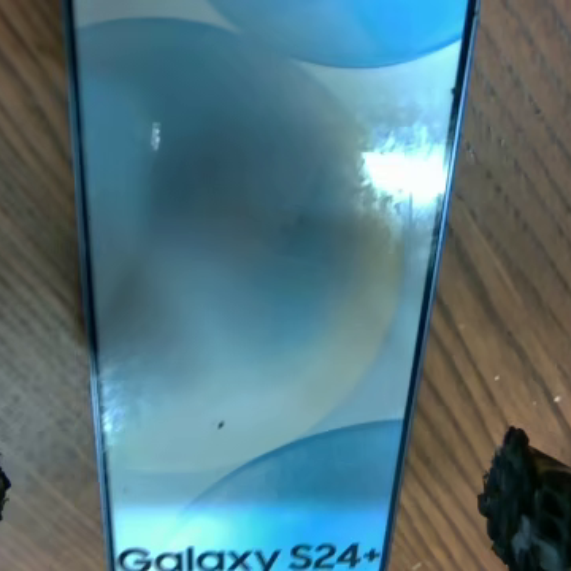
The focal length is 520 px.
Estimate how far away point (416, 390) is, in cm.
12.8
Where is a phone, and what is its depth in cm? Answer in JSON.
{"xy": [268, 110], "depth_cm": 9.8}
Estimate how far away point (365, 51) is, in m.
0.096
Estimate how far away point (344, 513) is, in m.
0.133
